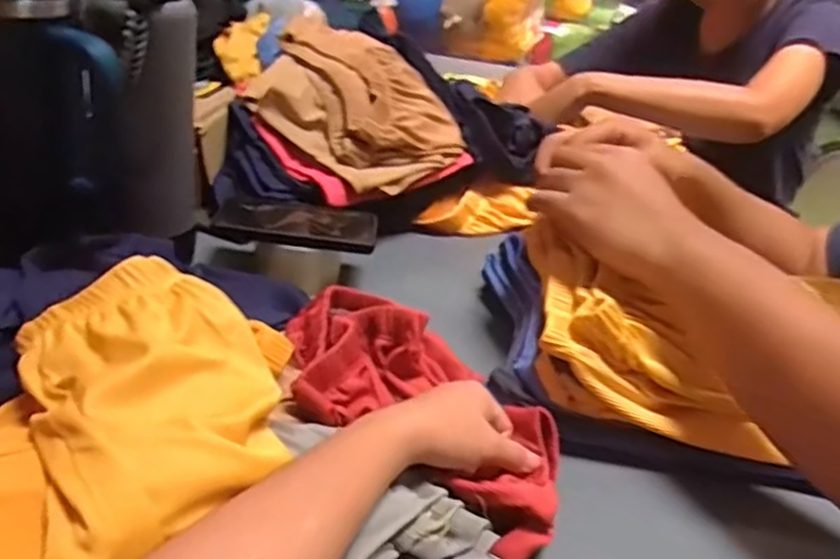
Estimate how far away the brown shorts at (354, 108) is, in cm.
76.1
